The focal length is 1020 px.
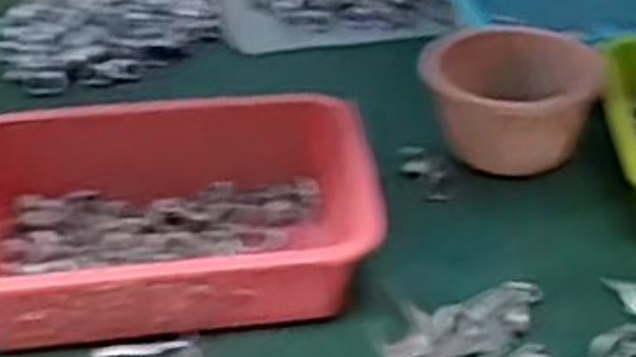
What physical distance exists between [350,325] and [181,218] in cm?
18.3

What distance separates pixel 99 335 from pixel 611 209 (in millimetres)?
430

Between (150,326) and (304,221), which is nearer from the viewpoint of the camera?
(150,326)

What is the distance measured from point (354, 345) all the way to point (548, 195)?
0.888 feet

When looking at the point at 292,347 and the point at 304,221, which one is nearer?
the point at 292,347

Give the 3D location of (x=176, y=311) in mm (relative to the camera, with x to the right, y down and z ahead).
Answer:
(-96, 92, 718)

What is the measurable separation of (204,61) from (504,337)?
526 millimetres

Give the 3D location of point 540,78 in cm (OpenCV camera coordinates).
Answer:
(20.4, -9.3, 92.6)

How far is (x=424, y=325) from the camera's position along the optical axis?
699 mm

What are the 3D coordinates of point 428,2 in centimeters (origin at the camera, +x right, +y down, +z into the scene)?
(12.6, -20.0, 116.4)

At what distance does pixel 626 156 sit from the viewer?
2.528 ft

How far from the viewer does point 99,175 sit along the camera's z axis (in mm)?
870

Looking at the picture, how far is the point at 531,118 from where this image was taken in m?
0.838

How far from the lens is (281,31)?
44.98 inches

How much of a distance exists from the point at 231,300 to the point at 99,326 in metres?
0.090

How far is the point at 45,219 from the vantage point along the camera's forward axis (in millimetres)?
820

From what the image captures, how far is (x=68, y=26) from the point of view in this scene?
110.4 cm

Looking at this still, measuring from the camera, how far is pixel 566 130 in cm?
87.3

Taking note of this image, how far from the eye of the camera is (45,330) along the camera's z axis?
730 millimetres

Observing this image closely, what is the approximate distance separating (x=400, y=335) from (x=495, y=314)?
0.069 metres
